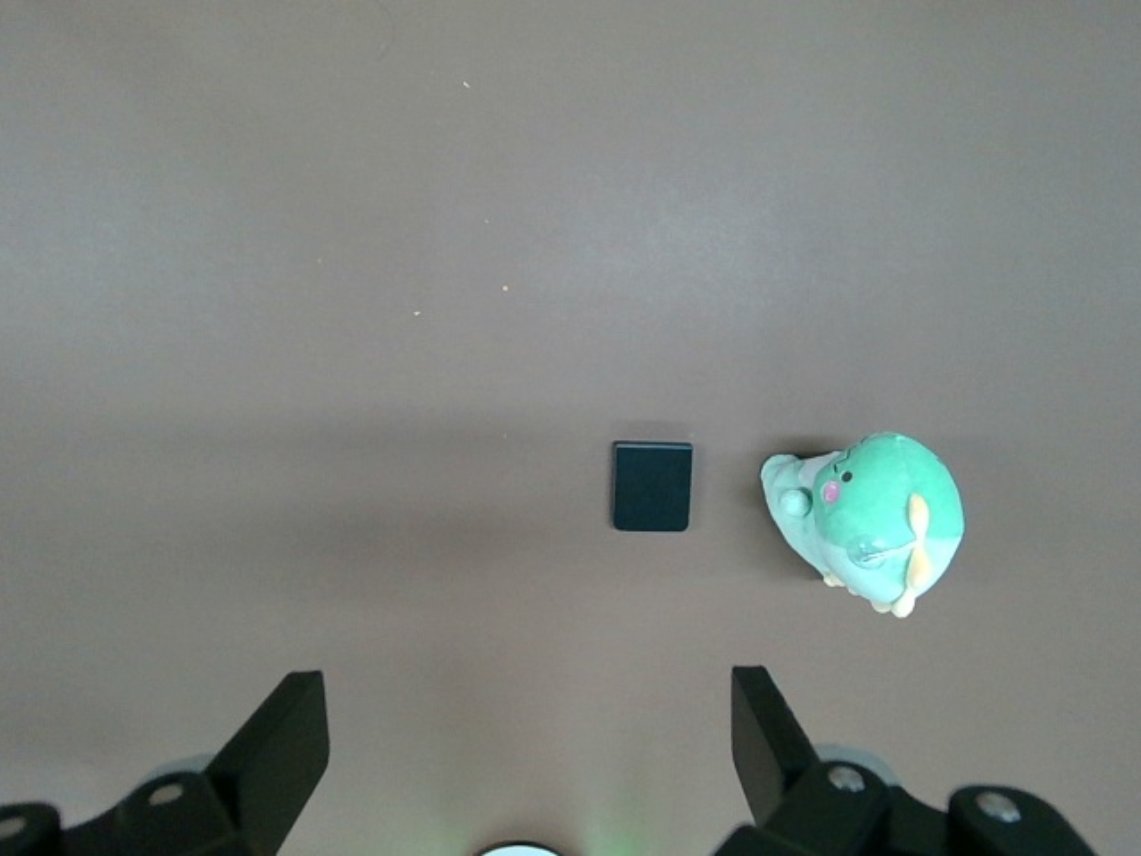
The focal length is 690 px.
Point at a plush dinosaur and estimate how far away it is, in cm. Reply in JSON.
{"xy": [869, 519], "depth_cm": 48.0}
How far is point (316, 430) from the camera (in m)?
0.642
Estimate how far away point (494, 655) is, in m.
0.676
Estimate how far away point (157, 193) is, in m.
0.609
